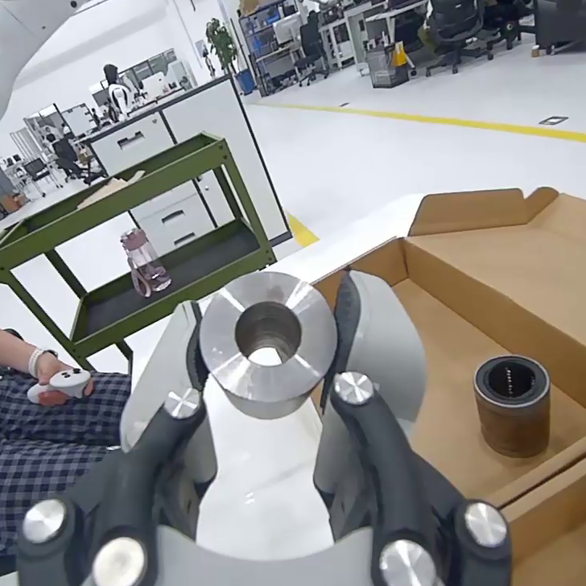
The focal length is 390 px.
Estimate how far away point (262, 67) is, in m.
5.715
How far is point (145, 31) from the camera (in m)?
5.476
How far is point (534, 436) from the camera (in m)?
0.283
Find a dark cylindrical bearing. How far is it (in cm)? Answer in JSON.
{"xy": [510, 385], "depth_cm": 30.4}
